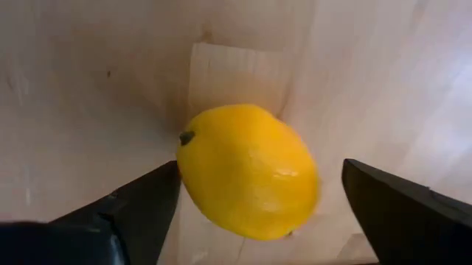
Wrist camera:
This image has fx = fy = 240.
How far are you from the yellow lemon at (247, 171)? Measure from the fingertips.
Approximately 1 inch.
